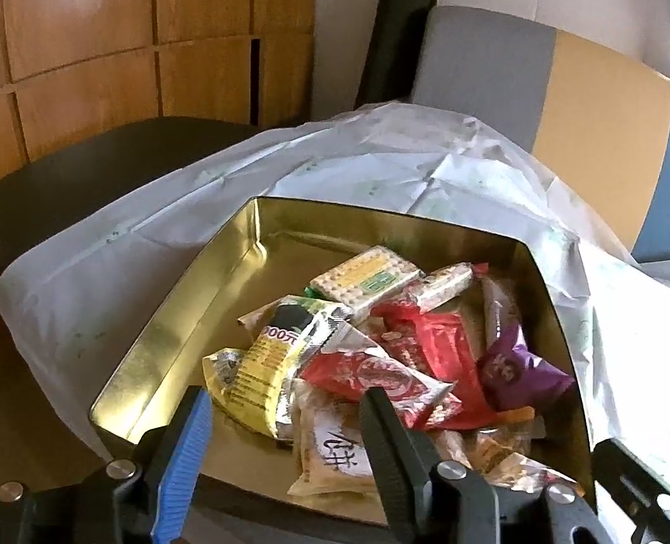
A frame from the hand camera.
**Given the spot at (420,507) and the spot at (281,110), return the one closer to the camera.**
The spot at (420,507)

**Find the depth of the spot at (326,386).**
23.8 cm

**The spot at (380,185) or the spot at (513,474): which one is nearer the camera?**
The spot at (513,474)

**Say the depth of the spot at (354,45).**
133.4 cm

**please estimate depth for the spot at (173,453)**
7.5 cm

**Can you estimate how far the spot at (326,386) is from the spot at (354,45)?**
145.6 cm

